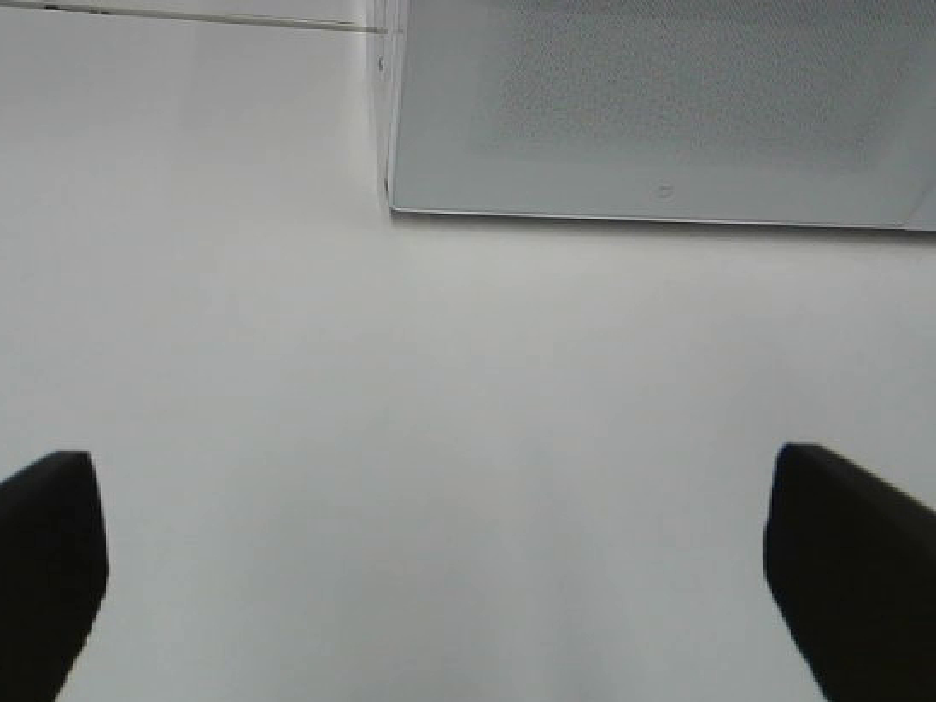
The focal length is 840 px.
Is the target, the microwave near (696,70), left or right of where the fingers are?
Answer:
Going by the photo, right.
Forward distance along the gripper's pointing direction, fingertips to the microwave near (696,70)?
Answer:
Approximately 35.8 cm.
